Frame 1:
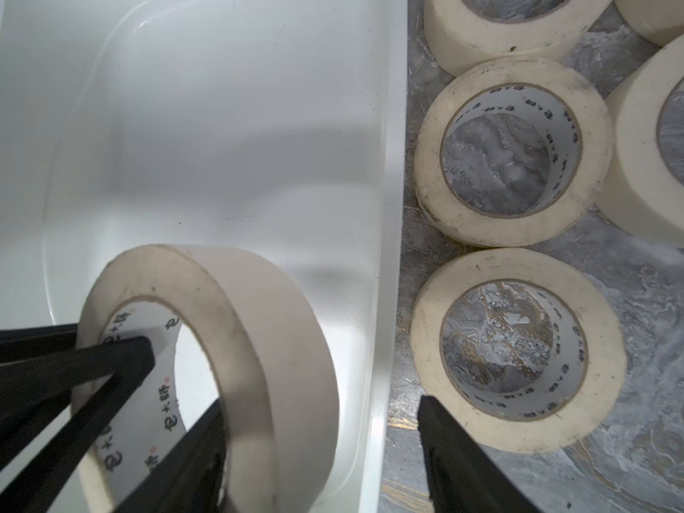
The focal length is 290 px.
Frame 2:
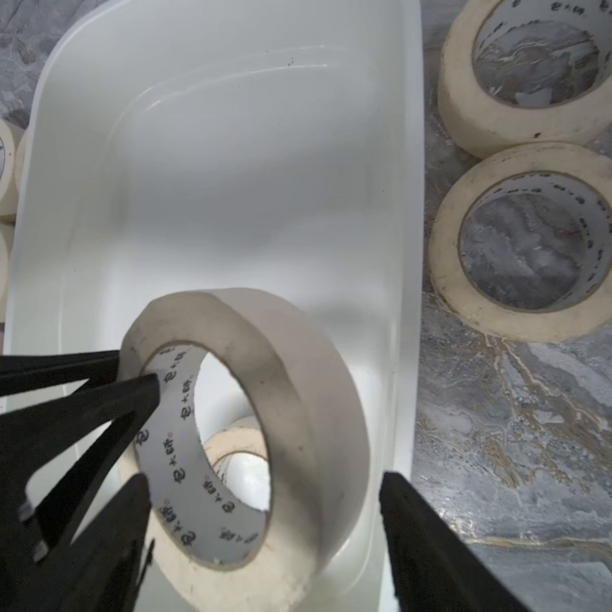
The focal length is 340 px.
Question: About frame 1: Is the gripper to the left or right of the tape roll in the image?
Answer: left

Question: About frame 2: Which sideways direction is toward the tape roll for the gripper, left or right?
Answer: right

